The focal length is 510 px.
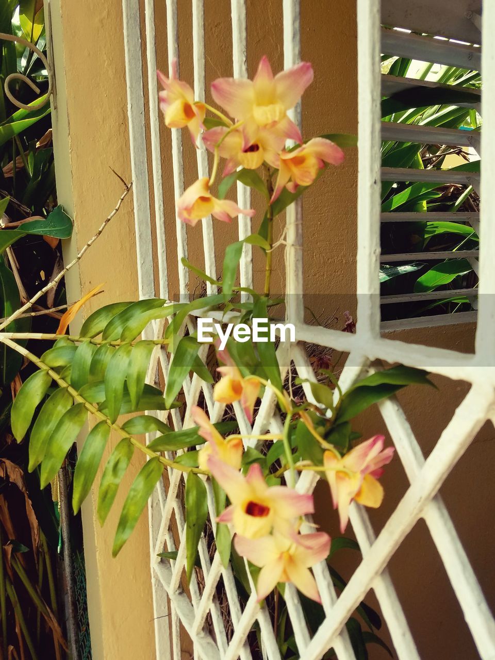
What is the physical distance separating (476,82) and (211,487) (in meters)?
1.82

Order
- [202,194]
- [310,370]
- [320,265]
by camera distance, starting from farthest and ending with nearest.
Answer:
[320,265], [310,370], [202,194]

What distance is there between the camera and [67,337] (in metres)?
0.85

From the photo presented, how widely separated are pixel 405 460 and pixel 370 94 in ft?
1.04

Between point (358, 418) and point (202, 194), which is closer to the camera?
point (202, 194)

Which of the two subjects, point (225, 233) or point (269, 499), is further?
point (225, 233)

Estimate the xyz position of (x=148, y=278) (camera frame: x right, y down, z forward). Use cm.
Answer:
(-20, -10, 104)

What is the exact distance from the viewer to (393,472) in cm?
145

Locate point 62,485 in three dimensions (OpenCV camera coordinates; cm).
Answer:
(-47, 40, 131)

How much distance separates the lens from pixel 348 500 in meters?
0.38

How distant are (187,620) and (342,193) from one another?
3.60ft

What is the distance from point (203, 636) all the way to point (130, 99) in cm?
98

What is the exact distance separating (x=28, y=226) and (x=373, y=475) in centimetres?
94

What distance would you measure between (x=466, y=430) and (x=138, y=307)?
0.52 meters

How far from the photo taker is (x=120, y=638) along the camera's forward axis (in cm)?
118

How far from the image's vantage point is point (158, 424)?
2.42 ft

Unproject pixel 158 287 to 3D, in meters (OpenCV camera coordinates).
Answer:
(-0.21, -0.10, 1.20)

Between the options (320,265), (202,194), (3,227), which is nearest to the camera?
(202,194)

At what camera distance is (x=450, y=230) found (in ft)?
5.48

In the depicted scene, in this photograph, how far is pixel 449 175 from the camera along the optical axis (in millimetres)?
1446

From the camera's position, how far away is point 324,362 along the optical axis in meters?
0.99

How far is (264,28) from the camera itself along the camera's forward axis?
4.16ft

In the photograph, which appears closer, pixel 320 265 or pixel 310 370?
pixel 310 370
